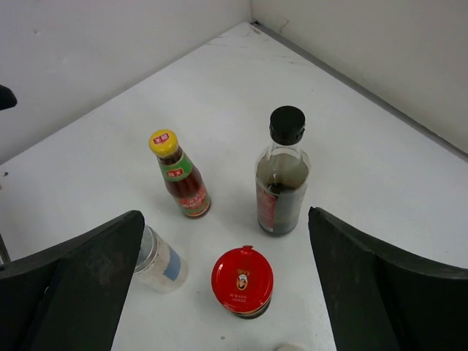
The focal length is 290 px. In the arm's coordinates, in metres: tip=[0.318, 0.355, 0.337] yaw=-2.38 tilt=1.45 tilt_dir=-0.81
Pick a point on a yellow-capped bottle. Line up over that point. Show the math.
Yellow-capped bottle: at (180, 175)
Where the gripper would land: (243, 289)
Gap right in the image ≈ -0.077 m
Gap up in the image ≈ 0.141 m
Image right, in the arm's axes = (cos(yaw), sin(yaw)) = (cos(-2.38), sin(-2.38)) = (-0.724, -0.690)
Image up, in the arm's axes = (-sin(yaw), cos(yaw)) = (0.690, -0.724)
Move = gap right × image right + gap up × image up = -0.077 × (-0.724, -0.690) + 0.141 × (0.690, -0.724) = (0.153, -0.049) m
Target = tip + move = (0.318, 0.355) + (0.153, -0.049) = (0.471, 0.306) m
Length of the move = √(0.153² + (-0.049)²) = 0.161 m
Lined up to begin with (within 0.02 m)? 0.161 ≥ 0.02, so no
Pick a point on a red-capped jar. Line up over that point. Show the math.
Red-capped jar: at (243, 273)
Where the gripper would land: (243, 289)
Gap right in the image ≈ 0.000 m
Gap up in the image ≈ 0.016 m
Image right, in the arm's axes = (cos(yaw), sin(yaw)) = (cos(-2.38), sin(-2.38)) = (-0.724, -0.690)
Image up, in the arm's axes = (-sin(yaw), cos(yaw)) = (0.690, -0.724)
Move = gap right × image right + gap up × image up = 0.000 × (-0.724, -0.690) + 0.016 × (0.690, -0.724) = (0.011, -0.012) m
Target = tip + move = (0.318, 0.355) + (0.011, -0.012) = (0.329, 0.343) m
Length of the move = √(0.011² + (-0.012)²) = 0.016 m
Lined up to begin with (within 0.02 m)? 0.016 < 0.02, so yes
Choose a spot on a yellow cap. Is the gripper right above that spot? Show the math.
Yellow cap: at (163, 140)
Where the gripper would land: (243, 289)
Gap right in the image ≈ -0.084 m
Gap up in the image ≈ 0.151 m
Image right, in the arm's axes = (cos(yaw), sin(yaw)) = (cos(-2.38), sin(-2.38)) = (-0.724, -0.690)
Image up, in the arm's axes = (-sin(yaw), cos(yaw)) = (0.690, -0.724)
Move = gap right × image right + gap up × image up = -0.084 × (-0.724, -0.690) + 0.151 × (0.690, -0.724) = (0.165, -0.051) m
Target = tip + move = (0.318, 0.355) + (0.165, -0.051) = (0.483, 0.304) m
Length of the move = √(0.165² + (-0.051)²) = 0.173 m
Lined up (within 0.02 m)? 0.173 ≥ 0.02, so no
